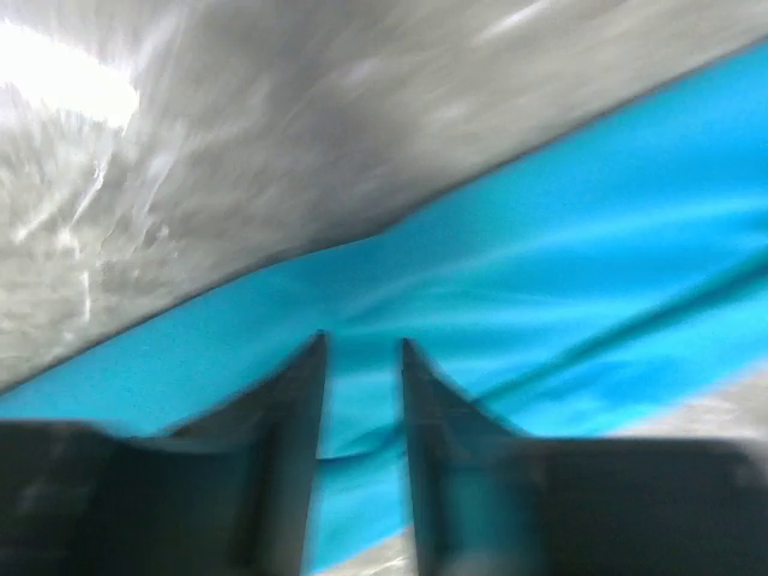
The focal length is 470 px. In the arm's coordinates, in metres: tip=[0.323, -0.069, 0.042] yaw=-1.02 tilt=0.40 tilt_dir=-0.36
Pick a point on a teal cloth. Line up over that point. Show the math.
Teal cloth: at (585, 285)
Spot straight below the gripper: (338, 288)
Error right in the picture ≈ 0.107 m
Error up in the picture ≈ -0.015 m
Picture right, in the arm's axes = (cos(yaw), sin(yaw)) = (cos(-1.02), sin(-1.02)) = (0.523, -0.852)
Picture up, in the arm's axes = (-sin(yaw), cos(yaw)) = (0.852, 0.523)
Move = error right × picture right + error up × picture up = 0.107 × (0.523, -0.852) + (-0.015) × (0.852, 0.523) = (0.043, -0.099) m
New position = tip + move = (0.323, -0.069) + (0.043, -0.099) = (0.366, -0.168) m
Distance to move = √(0.043² + (-0.099)²) = 0.108 m
Lined up already (within 0.02 m)? 0.108 ≥ 0.02, so no
